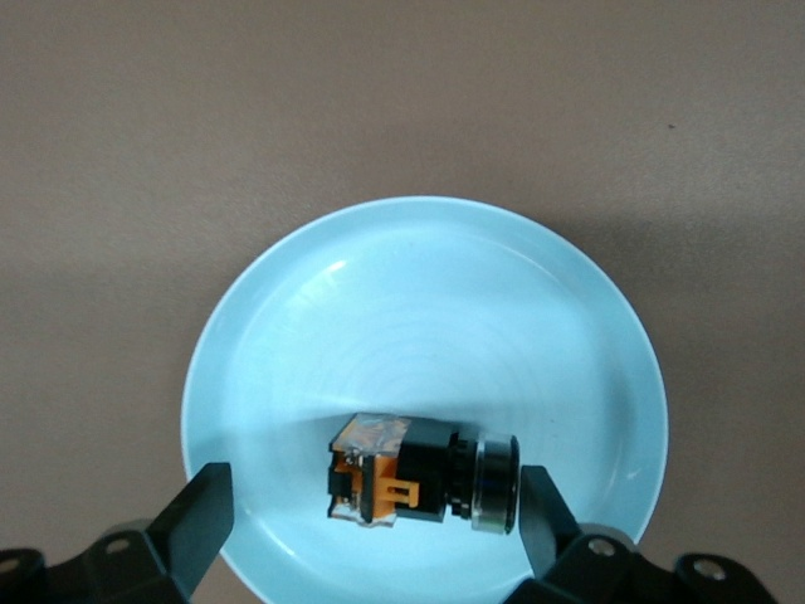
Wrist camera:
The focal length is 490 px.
In this image, the orange switch at pixel [420, 475] sits on the gripper's right.
